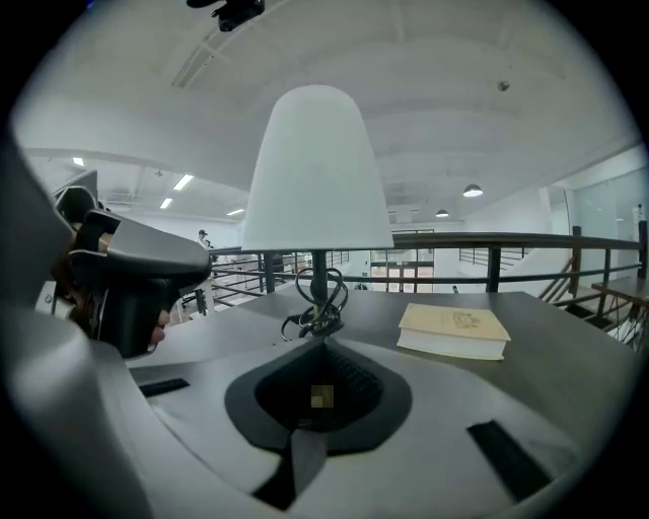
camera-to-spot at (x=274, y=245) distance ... 11.2 centimetres
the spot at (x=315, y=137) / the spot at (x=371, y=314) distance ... 48.6 centimetres
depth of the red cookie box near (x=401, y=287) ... not visible
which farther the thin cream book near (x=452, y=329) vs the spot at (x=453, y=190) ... the spot at (x=453, y=190)
